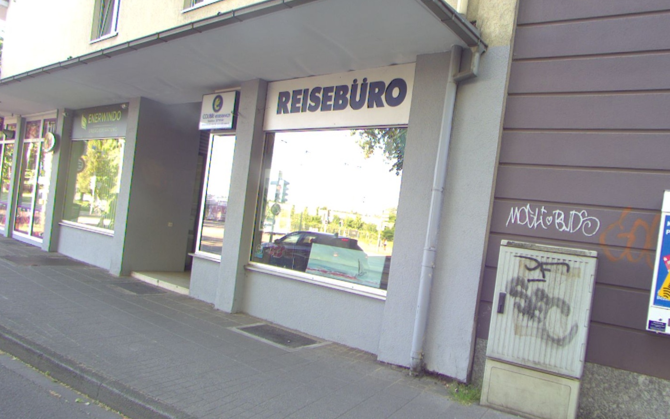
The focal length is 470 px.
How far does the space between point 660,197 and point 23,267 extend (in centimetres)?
983

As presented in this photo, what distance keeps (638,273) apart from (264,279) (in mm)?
4503

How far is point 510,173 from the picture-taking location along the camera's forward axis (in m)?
4.19

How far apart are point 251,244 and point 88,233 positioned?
5359mm

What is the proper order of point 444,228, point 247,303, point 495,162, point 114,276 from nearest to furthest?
1. point 495,162
2. point 444,228
3. point 247,303
4. point 114,276

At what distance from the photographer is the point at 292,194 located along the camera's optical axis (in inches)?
250

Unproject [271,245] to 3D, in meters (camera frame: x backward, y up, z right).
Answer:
(-7.27, -0.53, -0.96)

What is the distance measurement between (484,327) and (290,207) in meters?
3.12

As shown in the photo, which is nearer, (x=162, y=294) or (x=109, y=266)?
(x=162, y=294)

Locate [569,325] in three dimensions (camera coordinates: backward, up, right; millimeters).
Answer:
(-3458, -878, 1845)

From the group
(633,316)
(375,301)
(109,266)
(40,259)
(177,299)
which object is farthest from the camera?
(40,259)

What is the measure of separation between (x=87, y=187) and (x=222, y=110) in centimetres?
631

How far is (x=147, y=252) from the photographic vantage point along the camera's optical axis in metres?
9.21

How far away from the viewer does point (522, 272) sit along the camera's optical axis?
372 cm

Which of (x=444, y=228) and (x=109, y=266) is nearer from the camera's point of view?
(x=444, y=228)

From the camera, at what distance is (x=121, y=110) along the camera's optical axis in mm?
9819

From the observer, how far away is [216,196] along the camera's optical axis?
751cm

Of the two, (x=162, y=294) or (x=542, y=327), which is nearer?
(x=542, y=327)

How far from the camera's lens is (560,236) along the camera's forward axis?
388 cm

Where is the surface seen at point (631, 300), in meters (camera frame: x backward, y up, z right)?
(-3.52, -0.70, 2.40)

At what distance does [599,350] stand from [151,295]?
642 centimetres

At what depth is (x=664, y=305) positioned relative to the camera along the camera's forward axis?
3170mm

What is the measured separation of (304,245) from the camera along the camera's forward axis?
10014 mm
